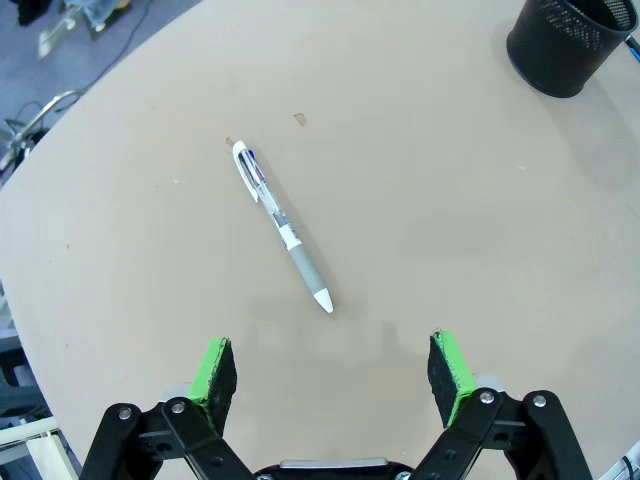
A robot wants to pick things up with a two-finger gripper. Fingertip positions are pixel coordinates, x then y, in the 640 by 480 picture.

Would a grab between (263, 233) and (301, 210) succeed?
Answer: Yes

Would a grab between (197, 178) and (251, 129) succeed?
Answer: No

